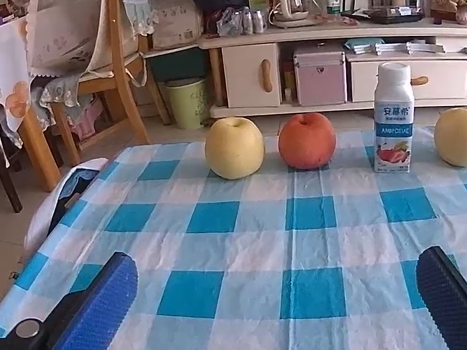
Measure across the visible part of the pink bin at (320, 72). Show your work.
Physical span ~ 21.0 cm
Edges: (295, 76), (345, 71)
Span in pixels = sqrt((345 - 295)**2 + (76 - 71)**2) = 50 px
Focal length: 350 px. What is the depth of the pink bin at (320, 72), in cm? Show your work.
Depth = focal length * physical span / span in pixels = 350 * 21.0 / 50 = 147.0 cm
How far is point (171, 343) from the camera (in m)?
0.25
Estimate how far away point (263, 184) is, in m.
0.45
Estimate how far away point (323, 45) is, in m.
1.47
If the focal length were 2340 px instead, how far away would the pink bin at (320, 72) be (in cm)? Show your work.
Depth = focal length * physical span / span in pixels = 2340 * 21.0 / 50 = 982.8 cm
